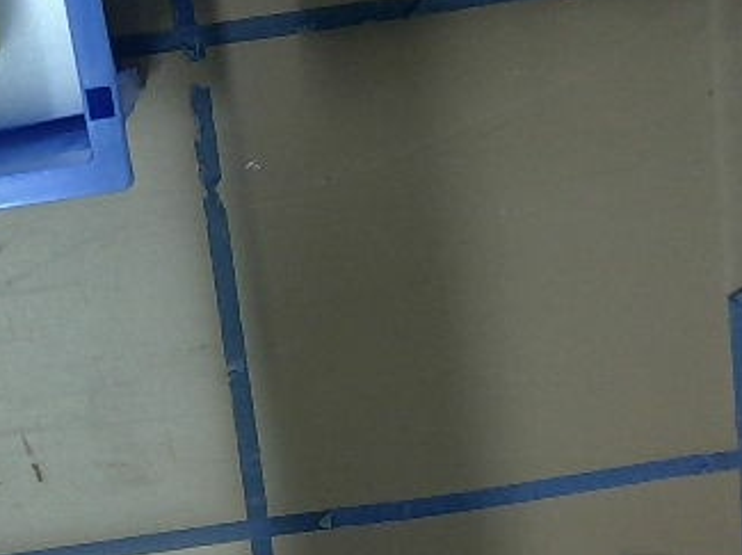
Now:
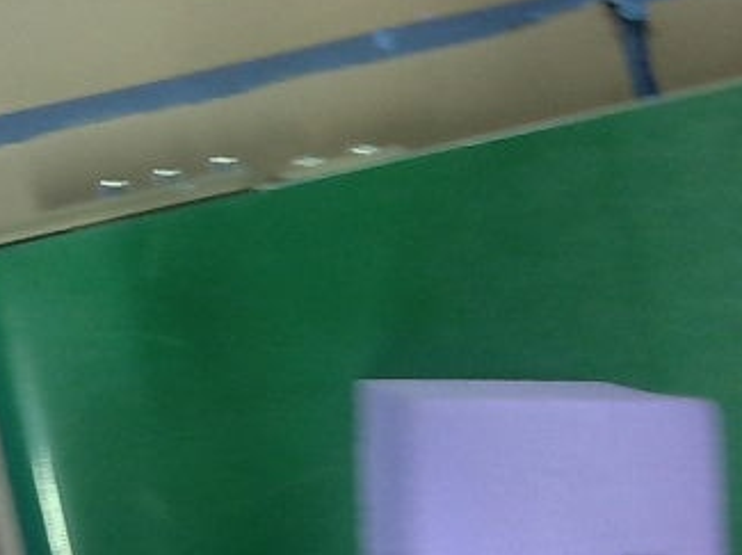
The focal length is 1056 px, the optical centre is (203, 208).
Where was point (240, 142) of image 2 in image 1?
out of view
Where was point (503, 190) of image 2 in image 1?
out of view
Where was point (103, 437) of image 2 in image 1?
out of view
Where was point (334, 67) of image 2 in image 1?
out of view
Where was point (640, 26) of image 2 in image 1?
out of view
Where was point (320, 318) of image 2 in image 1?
out of view
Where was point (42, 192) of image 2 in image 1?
out of view
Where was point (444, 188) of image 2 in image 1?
out of view
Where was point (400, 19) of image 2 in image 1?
out of view
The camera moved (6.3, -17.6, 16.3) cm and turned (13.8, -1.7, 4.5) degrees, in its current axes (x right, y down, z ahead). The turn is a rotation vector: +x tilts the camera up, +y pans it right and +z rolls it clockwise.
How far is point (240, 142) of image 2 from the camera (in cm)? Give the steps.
Match in image 1: out of view, so can't triangulate
Depth by eye ≈ 32.9 cm
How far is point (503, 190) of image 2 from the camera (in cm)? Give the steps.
Match in image 1: out of view, so can't triangulate
Depth by eye ≈ 25.8 cm
